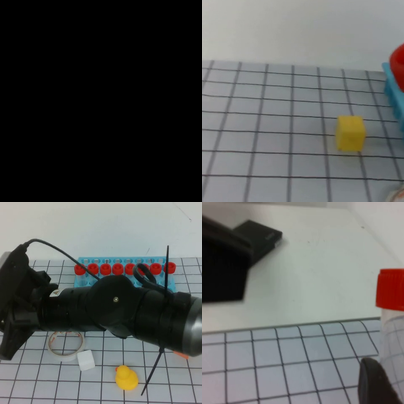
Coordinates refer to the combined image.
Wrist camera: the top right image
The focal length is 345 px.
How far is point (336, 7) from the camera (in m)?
0.623
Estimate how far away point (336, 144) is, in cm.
50.8
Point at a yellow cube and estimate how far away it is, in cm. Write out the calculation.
Pixel: (350, 132)
Edge pixels: (350, 115), (350, 151)
Span in the image = 151 - 115 = 36 px
Physical span ≈ 5.1 cm
Depth = focal length * physical span / span in the image = 345 * 5.1 / 36 = 48.9 cm
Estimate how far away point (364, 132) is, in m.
0.486
